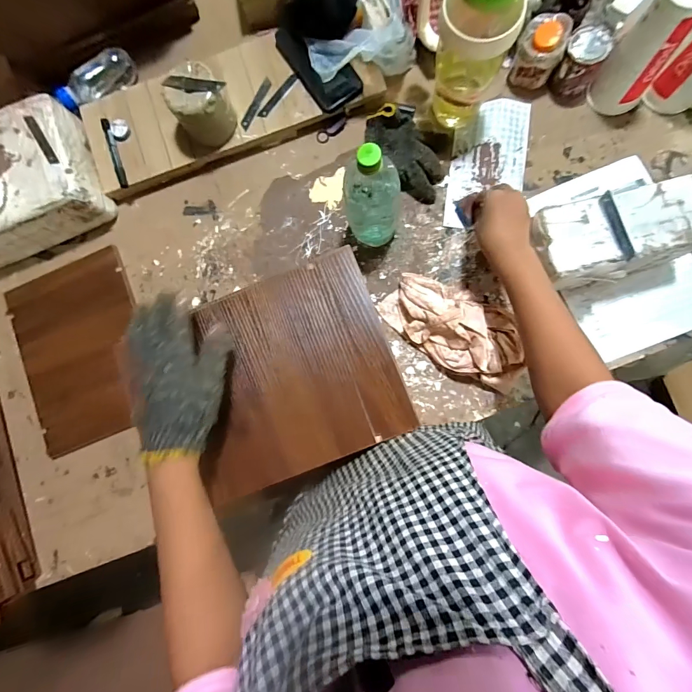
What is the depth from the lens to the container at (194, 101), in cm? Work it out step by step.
Edges: (175, 66), (229, 141)
Physical span parallel to the image plane ≈ 15.2 cm
Span in the image = √((229 − 175)² + (141 − 66)²) = 92 px
Focal length ≈ 360 px
Depth = focal length × physical span / span in the image = 360 × 15.2 / 92 = 59.5 cm
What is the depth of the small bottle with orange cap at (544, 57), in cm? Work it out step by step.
Edges: (552, 13), (527, 91)
Physical span parallel to the image plane ≈ 13.4 cm
Span in the image = √((552 − 527)² + (91 − 13)²) = 82 px
Depth = focal length × physical span / span in the image = 360 × 13.4 / 82 = 58.8 cm
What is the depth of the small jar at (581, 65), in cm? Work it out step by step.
Edges: (602, 24), (557, 102)
Physical span parallel to the image plane ≈ 14.6 cm
Span in the image = √((602 − 557)² + (102 − 24)²) = 90 px
Depth = focal length × physical span / span in the image = 360 × 14.6 / 90 = 58.4 cm
